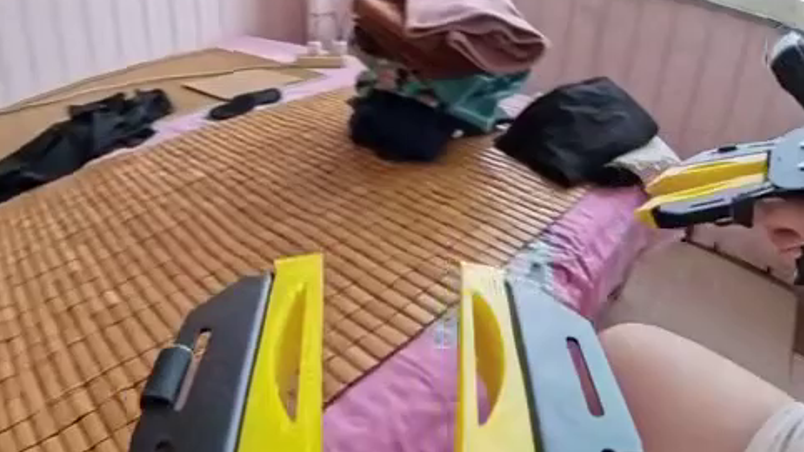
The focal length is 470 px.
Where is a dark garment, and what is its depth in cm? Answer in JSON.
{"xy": [379, 122], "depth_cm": 105.6}
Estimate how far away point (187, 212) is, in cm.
86.5
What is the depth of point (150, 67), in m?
1.886
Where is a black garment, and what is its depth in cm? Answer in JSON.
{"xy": [569, 134], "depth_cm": 103.5}
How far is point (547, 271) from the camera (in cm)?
74.4
